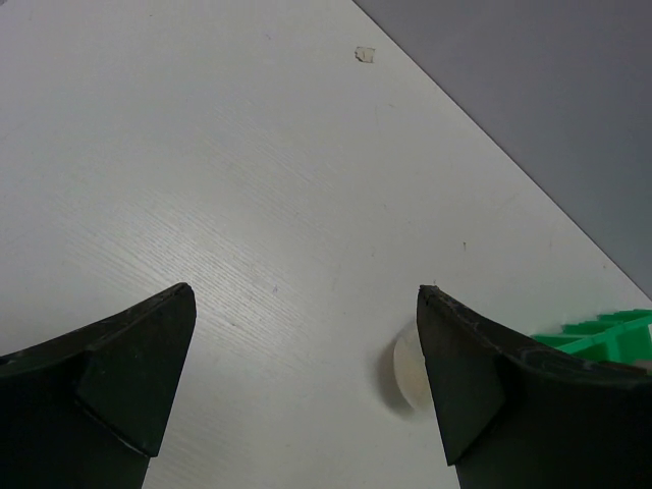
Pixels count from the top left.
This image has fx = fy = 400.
Of the spot at pixel (430, 366) and the spot at pixel (474, 146), the more remote from the camera is the spot at pixel (474, 146).
Of the spot at pixel (327, 117) and the spot at pixel (45, 85), the more remote from the camera is the spot at pixel (327, 117).
The distance from the spot at pixel (469, 171) to the spot at pixel (63, 124) is 46 centimetres.
Relative to the camera, the spot at pixel (469, 171) sits at a depth of 53 centimetres.
Relative to the camera, the spot at pixel (333, 334) sits at a depth of 40 centimetres.
